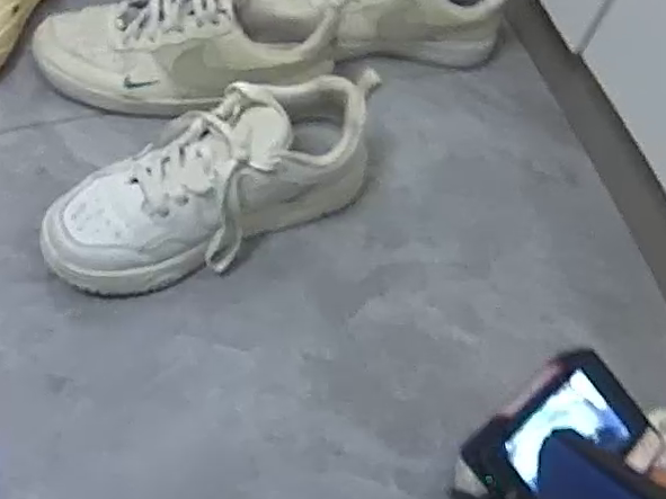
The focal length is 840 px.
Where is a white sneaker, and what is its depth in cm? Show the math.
Pixel: (232, 171)
Endpoints: (52, 270), (364, 105)
Apparent span = sqrt((364 - 52)^2 + (270 - 105)^2) = 353 px
True span: about 27.6 cm
Depth = focal length * true span / apparent span = 840 * 27.6 / 353 = 65.7 cm
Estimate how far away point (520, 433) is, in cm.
42.1
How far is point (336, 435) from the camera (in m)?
0.622
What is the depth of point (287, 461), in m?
0.607
